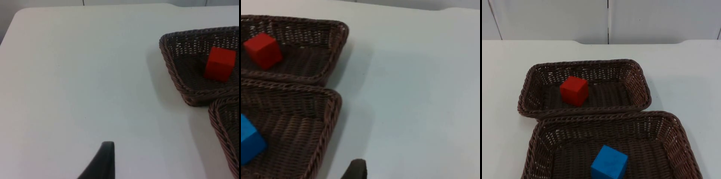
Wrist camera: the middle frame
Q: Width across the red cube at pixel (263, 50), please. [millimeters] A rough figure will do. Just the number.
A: 67
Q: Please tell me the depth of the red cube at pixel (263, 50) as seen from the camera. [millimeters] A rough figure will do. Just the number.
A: 531
